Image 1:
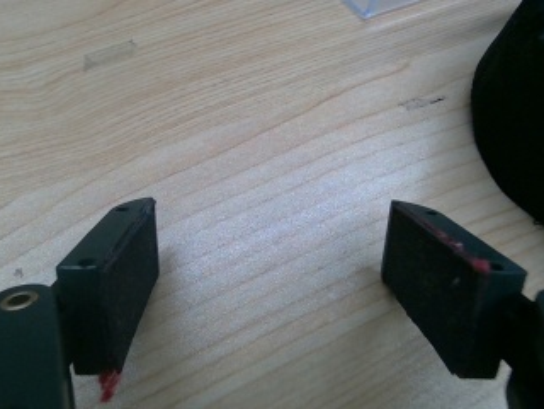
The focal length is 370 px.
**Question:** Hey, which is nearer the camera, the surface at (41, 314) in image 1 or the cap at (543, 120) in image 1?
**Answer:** the surface at (41, 314) in image 1

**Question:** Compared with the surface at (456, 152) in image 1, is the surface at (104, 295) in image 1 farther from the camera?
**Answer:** no

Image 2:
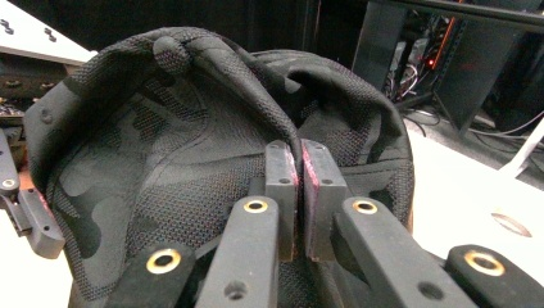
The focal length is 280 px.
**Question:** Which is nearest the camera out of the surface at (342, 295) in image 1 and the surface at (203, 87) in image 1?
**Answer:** the surface at (342, 295) in image 1

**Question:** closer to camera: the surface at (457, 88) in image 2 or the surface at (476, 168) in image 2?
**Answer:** the surface at (476, 168) in image 2

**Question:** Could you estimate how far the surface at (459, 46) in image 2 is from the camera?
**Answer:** 164.0 centimeters

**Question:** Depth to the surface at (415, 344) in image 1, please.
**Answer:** 14.9 centimeters

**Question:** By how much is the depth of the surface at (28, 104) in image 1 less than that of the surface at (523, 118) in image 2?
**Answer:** 142.7 centimeters

